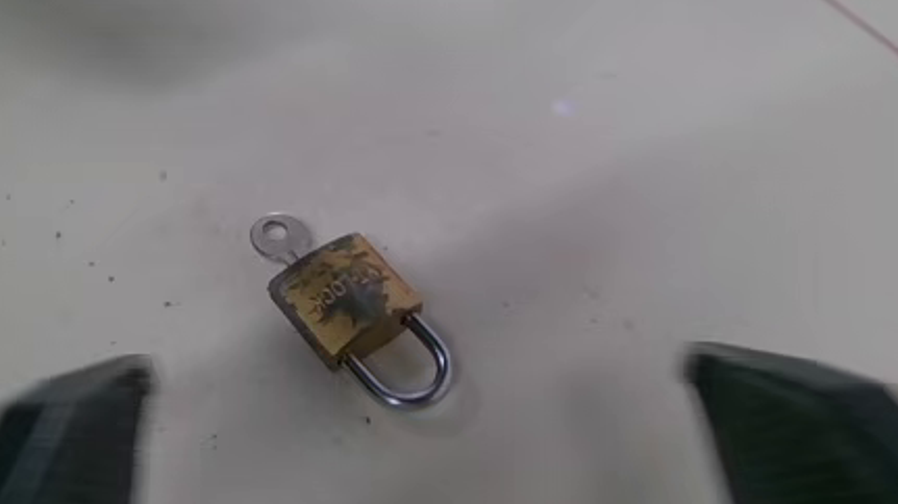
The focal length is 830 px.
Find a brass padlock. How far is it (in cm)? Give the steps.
Location: (338, 292)
Edge pixels: (311, 345), (392, 269)
Size in pixels = √((392 − 311)² + (345 − 269)²) = 111 px
Actual size ≈ 2.3 cm
Depth = focal length × actual size / size in pixels = 830 × 2.3 / 111 = 17.2 cm
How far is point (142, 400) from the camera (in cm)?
9.7
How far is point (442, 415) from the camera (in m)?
0.162
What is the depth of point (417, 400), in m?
0.163
